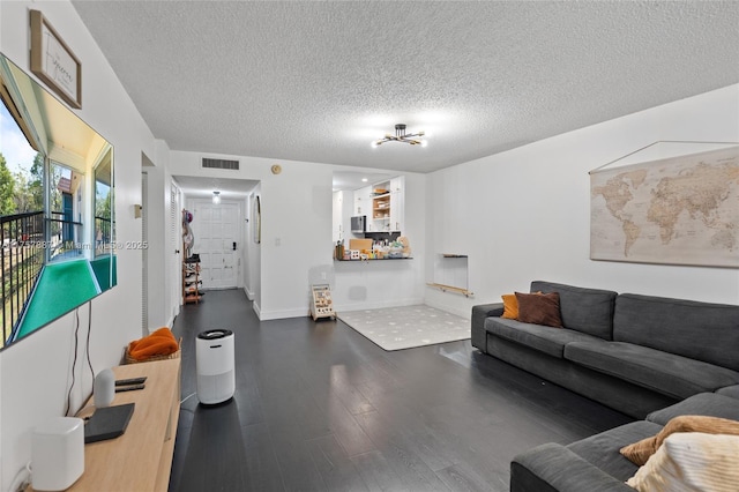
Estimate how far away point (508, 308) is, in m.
3.928
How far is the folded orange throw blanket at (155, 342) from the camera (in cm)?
263.5
